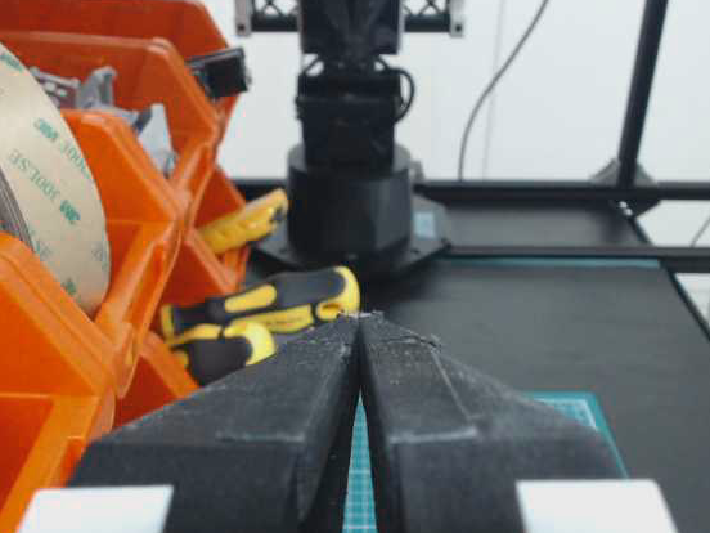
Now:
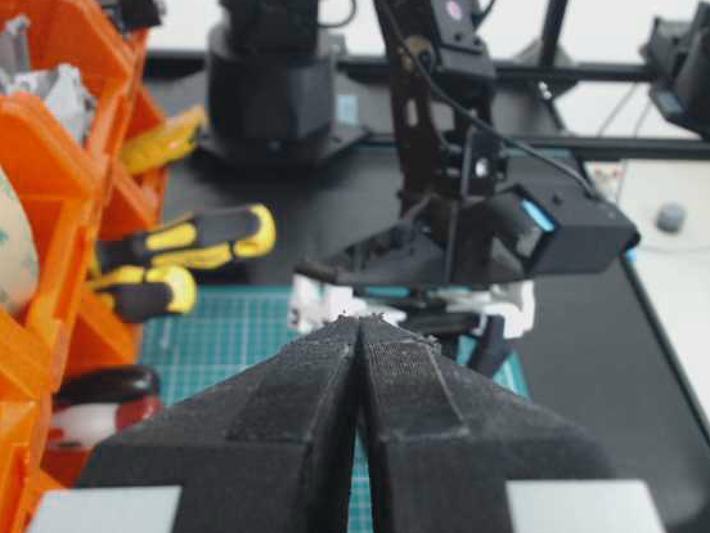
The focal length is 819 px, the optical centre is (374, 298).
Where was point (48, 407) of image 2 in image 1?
[111, 407]
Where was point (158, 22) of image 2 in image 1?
[245, 88]
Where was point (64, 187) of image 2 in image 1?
[143, 211]
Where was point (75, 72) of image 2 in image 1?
[161, 110]
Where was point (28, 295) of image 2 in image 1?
[99, 298]
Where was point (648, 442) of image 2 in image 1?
out of view
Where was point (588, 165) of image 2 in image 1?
[680, 276]
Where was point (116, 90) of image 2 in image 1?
[199, 143]
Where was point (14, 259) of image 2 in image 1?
[85, 245]
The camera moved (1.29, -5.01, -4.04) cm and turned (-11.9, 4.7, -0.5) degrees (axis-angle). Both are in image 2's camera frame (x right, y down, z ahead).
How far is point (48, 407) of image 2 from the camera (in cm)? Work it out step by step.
Same point in image 1: (111, 407)
Lens distortion: small
Without the rotation = (111, 407) rotated by (11.9, -4.7, 0.5) degrees = (36, 234)
Shift in y = 234 - 407 = -173 px
Pixels from centre = 234 - 298 = -64 px
Depth = (focal length × move down - pixels from centre × move ahead) / shift = (819 × (-5.01) - (-64) × (-4.04)) / (-173) = (-4103.19 - 258.56) / (-173) = -4361.75 / (-173) = 25.2 cm
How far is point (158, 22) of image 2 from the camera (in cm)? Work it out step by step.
Same point in image 1: (245, 88)
Lens distortion: small
Without the rotation = (245, 88) rotated by (11.9, -4.7, 0.5) degrees = (164, -114)
Shift in y = -114 - 22 = -136 px
Pixels from centre = -114 - 298 = -412 px
Depth = (focal length × move down - pixels from centre × move ahead) / shift = (819 × (-5.01) - (-412) × (-4.04)) / (-136) = (-4103.19 - 1664.48) / (-136) = -5767.67 / (-136) = 42.4 cm
